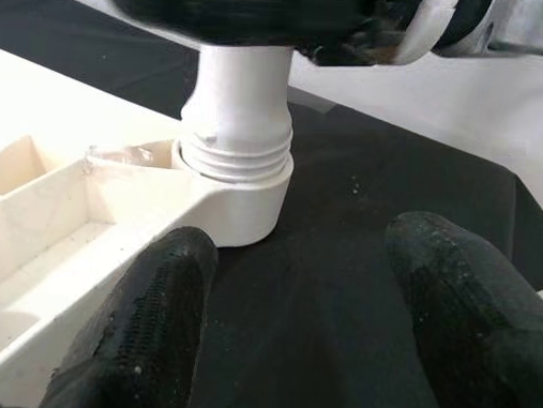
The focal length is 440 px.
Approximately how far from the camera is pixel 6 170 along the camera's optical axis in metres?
0.204

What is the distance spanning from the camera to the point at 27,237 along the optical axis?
0.186m

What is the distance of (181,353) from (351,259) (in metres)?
0.184

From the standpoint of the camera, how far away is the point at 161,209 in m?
0.205

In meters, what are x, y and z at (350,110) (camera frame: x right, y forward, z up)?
(0.076, 0.412, 0.089)

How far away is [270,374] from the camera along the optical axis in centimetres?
18.4

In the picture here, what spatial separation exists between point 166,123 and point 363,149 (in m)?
0.186

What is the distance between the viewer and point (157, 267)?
79mm

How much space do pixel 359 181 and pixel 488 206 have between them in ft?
0.328

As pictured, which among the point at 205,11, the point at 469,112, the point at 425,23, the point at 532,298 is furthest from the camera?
the point at 469,112

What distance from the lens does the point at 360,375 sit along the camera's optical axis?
19.0 cm

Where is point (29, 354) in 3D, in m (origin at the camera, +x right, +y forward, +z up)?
(-0.068, 0.124, -0.043)

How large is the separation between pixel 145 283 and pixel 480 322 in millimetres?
53

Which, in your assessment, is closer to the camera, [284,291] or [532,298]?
[532,298]

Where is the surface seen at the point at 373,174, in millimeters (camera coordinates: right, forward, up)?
(77, 327, 23)

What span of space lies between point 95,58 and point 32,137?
0.788 ft

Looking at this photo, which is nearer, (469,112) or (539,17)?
(539,17)

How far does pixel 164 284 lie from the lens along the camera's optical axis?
0.074 metres

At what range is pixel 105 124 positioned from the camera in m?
0.243

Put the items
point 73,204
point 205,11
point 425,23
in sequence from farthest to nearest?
point 73,204
point 425,23
point 205,11

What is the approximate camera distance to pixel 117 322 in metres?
0.066

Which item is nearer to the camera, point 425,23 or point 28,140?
point 425,23

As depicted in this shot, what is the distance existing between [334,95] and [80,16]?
1.047 ft
